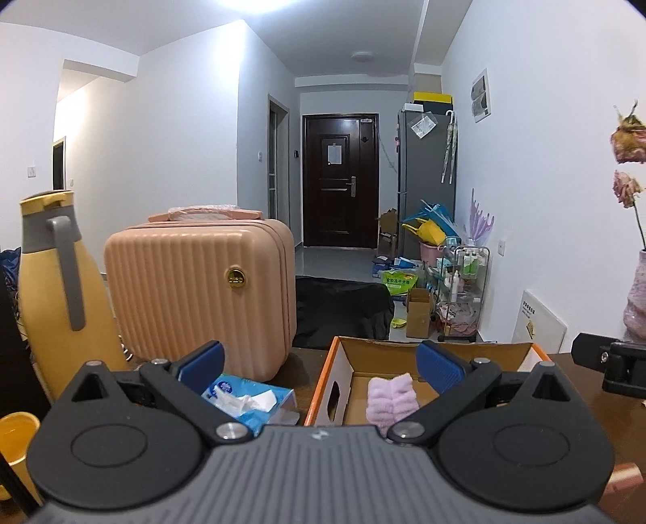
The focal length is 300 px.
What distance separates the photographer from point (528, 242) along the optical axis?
1221 mm

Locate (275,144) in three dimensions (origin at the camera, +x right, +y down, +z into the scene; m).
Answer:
(-0.596, -1.581, 3.581)

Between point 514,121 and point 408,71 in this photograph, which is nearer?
point 514,121

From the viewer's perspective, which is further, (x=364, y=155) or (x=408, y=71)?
(x=364, y=155)

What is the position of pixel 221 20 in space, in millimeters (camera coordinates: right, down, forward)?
(-940, -2329, 1981)

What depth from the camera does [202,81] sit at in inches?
88.74

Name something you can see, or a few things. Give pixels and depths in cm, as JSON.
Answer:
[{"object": "lilac fluffy cloth", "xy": [390, 399], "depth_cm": 30.5}, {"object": "open cardboard box", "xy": [404, 351], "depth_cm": 42.8}, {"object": "pink suitcase", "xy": [198, 294], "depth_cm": 38.2}, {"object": "blue tissue pack", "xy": [250, 403], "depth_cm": 30.2}]

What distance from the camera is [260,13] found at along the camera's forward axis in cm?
199.7

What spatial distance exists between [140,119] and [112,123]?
1.536 ft

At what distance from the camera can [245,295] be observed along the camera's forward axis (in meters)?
0.371

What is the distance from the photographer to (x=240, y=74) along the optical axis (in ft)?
7.342

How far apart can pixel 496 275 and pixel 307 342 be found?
4.042ft

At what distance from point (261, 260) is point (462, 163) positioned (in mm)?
2528

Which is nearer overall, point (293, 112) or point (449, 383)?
point (449, 383)

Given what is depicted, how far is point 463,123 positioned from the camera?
2214 mm

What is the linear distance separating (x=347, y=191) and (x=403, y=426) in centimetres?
459.2

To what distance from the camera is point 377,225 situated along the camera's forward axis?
4.536m

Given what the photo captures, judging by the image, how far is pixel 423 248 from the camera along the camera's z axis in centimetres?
257.6
